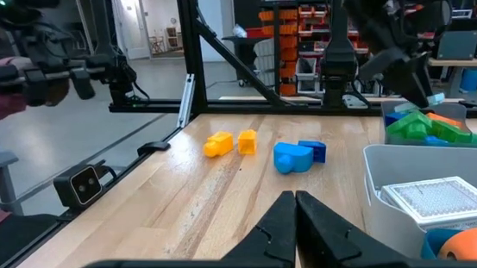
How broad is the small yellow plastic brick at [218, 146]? My estimate is 54 mm.
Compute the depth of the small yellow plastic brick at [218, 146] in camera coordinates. The small yellow plastic brick at [218, 146] sits about 522 mm away.
